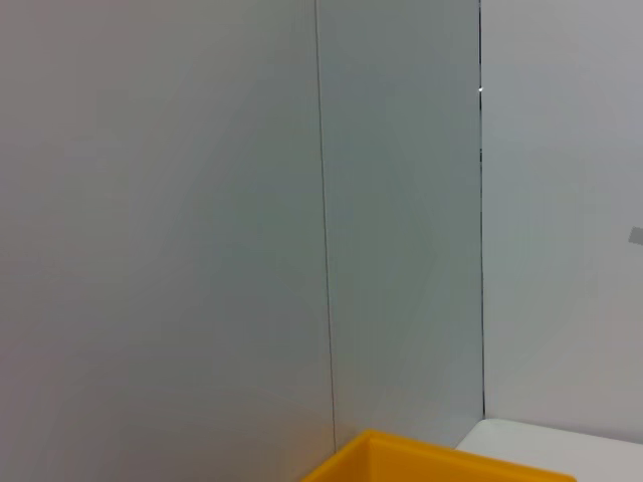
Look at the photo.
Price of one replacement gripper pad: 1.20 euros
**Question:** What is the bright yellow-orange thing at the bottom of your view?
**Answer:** It looks like the top of a plastic bin or tray.

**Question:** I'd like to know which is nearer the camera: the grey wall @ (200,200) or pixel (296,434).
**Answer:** Measured from the camera, the closer of the grey wall @ (200,200) and pixel (296,434) is the grey wall @ (200,200).

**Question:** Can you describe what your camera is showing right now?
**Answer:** I see plain grey and white wall panels meeting at a corner, with the top of a yellow-orange container and part of a white surface at the bottom.

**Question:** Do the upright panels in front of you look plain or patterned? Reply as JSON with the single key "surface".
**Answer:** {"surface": "plain"}

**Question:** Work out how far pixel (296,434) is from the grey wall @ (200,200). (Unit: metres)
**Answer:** The distance separating pixel (296,434) and the grey wall @ (200,200) is roughly 0.213 m.

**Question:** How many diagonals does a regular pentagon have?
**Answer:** A regular pentagon has five diagonals.

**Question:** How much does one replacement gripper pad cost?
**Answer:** 1.20 euros

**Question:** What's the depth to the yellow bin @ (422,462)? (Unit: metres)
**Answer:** The yellow bin @ (422,462) lies at roughly 0.533 m from the camera.

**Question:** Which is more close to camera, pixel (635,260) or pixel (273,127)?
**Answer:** In this photo, of pixel (635,260) and pixel (273,127), the one closer to the camera is pixel (273,127).

